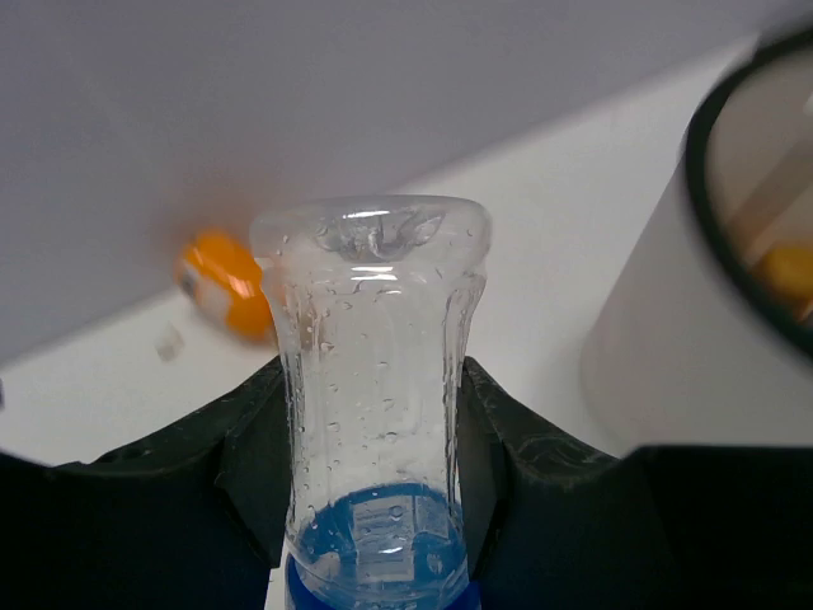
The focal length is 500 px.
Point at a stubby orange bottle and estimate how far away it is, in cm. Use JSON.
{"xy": [224, 282], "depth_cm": 37.8}
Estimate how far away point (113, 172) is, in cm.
35.0
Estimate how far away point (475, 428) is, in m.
0.097
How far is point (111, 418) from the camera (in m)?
0.400
